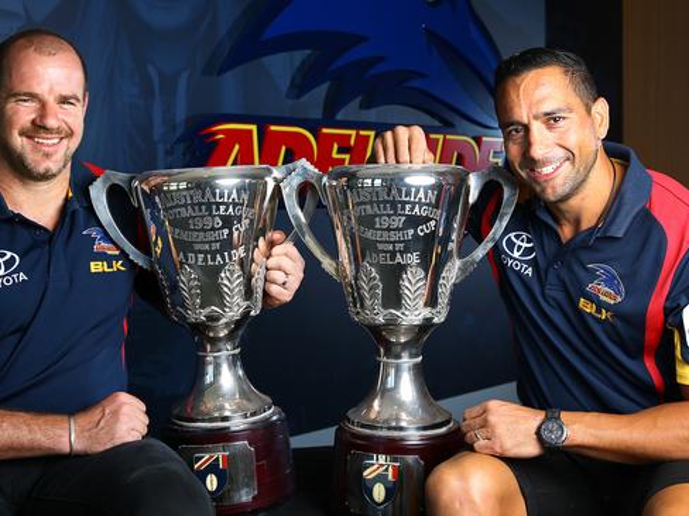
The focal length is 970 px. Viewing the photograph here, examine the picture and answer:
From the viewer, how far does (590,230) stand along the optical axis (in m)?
1.78

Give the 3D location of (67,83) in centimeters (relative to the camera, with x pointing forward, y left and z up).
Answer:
(183, 53, 33)

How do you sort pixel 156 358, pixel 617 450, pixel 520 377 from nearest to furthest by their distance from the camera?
pixel 617 450 < pixel 520 377 < pixel 156 358

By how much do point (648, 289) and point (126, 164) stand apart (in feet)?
5.29

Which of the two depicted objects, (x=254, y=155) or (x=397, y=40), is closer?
(x=254, y=155)

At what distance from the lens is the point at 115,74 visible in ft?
8.96

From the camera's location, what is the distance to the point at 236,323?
1846 mm

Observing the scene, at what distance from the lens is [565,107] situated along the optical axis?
1749mm

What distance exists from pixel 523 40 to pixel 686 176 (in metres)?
1.42

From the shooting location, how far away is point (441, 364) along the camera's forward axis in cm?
397

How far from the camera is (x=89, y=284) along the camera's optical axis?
1.85 metres

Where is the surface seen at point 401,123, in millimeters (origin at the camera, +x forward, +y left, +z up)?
(3738, -221, 520)

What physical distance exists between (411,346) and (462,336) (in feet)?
7.64

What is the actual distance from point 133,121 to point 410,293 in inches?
53.2

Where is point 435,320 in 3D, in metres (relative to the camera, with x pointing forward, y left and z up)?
(1.78, -0.17, -0.12)

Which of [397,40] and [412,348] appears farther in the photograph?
[397,40]

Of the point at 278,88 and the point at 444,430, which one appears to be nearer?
the point at 444,430

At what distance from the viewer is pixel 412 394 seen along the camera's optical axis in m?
1.77

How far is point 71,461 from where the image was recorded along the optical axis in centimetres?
170

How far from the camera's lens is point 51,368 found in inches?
70.5

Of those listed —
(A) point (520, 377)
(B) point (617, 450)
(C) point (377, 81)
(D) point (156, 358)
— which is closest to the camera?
(B) point (617, 450)

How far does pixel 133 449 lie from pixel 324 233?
187 cm

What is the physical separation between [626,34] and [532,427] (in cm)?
388
